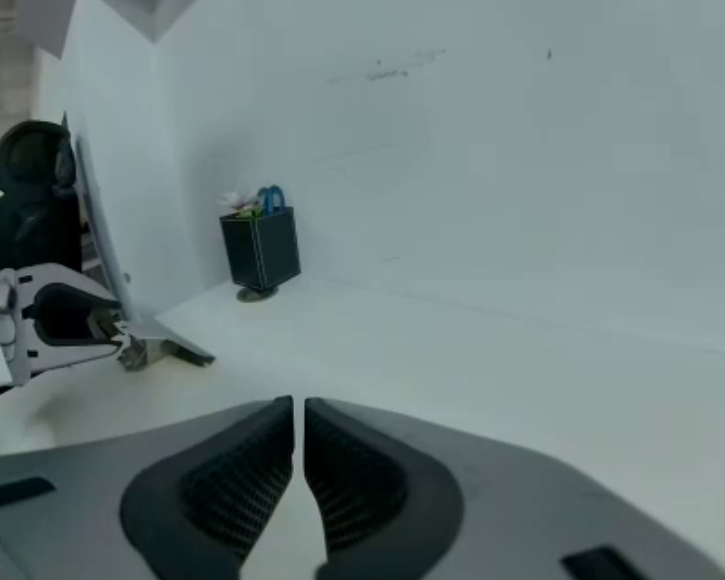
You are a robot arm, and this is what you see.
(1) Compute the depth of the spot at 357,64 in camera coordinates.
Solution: 27.8 cm
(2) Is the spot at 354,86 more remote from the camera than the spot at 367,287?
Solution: No
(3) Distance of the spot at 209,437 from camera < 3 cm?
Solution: No
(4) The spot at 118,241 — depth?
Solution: 47.5 cm
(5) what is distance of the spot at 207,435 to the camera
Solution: 7.1 cm
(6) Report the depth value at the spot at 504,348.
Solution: 28.5 cm
